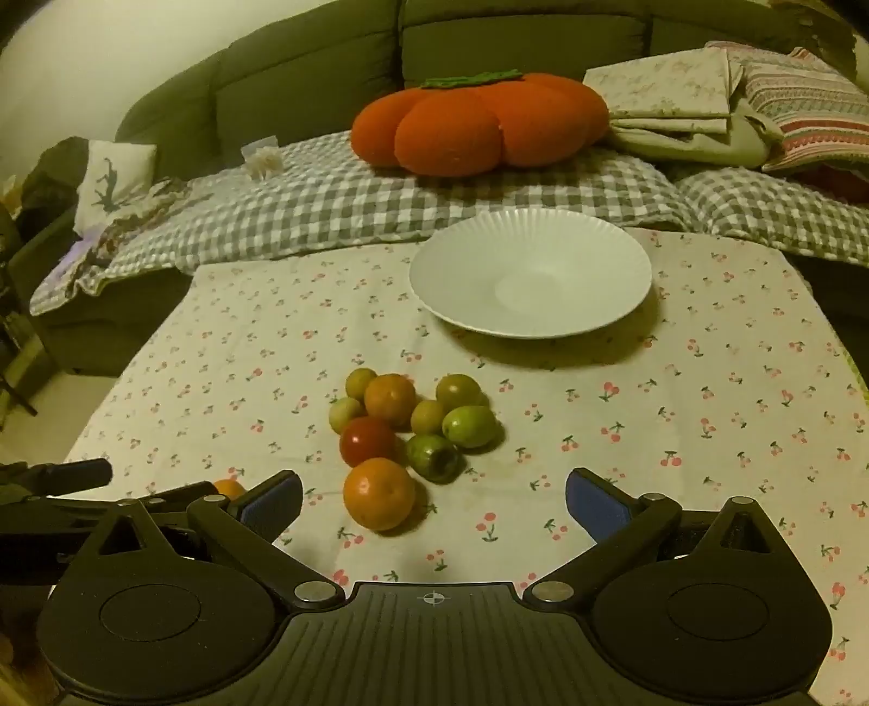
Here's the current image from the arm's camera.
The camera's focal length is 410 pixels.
Which of the two, the tangerine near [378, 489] or the big orange pumpkin cushion near [535, 118], is wider in reality? Answer in JSON.

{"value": "big orange pumpkin cushion"}

Which direction, right or left, gets the tangerine over to the big orange pumpkin cushion near [535, 118]? Answer in JSON.

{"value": "right"}

Tell me whether the red tomato near [366, 437] is left or right of the cherry-print cloth near [725, 388] in the image. Answer in JSON.

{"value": "left"}

The red tomato near [366, 437] is the goal: which vertical direction on screen gets the big orange pumpkin cushion near [535, 118] there? Answer in JSON.

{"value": "down"}

From what you can see on screen, is the white ribbed plate near [517, 273] up or down from the tangerine? Answer in JSON.

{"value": "up"}

If the gripper picked up the white ribbed plate near [517, 273], would it bring it closer to the camera or farther from the camera to place it at the red tomato near [366, 437]? Answer in JSON.

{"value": "closer"}

Is the big orange pumpkin cushion near [535, 118] at a larger or smaller distance from the camera than the cherry-print cloth near [725, 388]? Say farther or closer. Answer in JSON.

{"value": "farther"}

In the picture, would the tangerine be moved right or left to get to the white ribbed plate near [517, 273]? Answer in JSON.

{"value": "right"}

